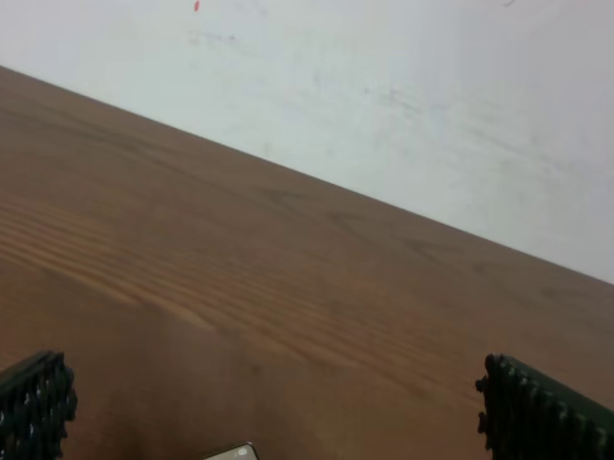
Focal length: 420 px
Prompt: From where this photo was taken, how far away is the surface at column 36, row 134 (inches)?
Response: About 18 inches.

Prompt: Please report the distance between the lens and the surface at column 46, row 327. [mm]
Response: I'd estimate 261 millimetres.

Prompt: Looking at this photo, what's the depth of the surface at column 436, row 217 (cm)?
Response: That's 65 centimetres.

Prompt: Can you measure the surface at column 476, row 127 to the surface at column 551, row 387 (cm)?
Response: approx 56 centimetres

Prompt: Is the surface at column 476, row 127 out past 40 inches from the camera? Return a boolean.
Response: false

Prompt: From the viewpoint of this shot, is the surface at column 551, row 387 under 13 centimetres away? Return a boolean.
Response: true

